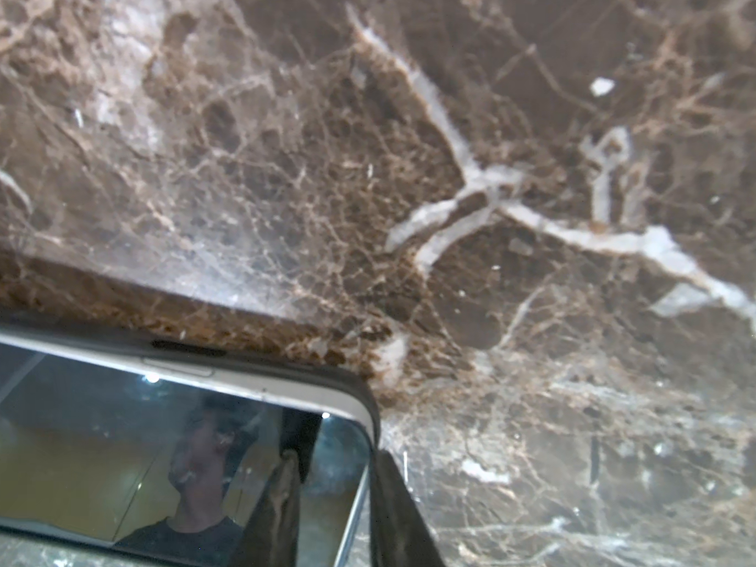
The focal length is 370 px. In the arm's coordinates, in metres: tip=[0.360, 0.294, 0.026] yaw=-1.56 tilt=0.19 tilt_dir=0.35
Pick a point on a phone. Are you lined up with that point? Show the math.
Phone: pixel (14, 422)
Spot straight below the gripper: (331, 473)
Error right in the image ~ -0.085 m
Error up in the image ~ 0.010 m
Image right, in the arm's axes = (cos(yaw), sin(yaw)) = (cos(-1.56), sin(-1.56)) = (0.011, -1.000)
Image up, in the arm's axes = (-sin(yaw), cos(yaw)) = (1.000, 0.011)
Move = error right * image right + error up * image up = -0.085 * (0.011, -1.000) + 0.010 * (1.000, 0.011) = (0.009, 0.085) m
New position = tip + move = (0.360, 0.294) + (0.009, 0.085) = (0.369, 0.379) m
Length of the move = sqrt(0.009**2 + 0.085**2) = 0.085 m
Lined up (within 0.02 m)? 0.085 >= 0.02, so no
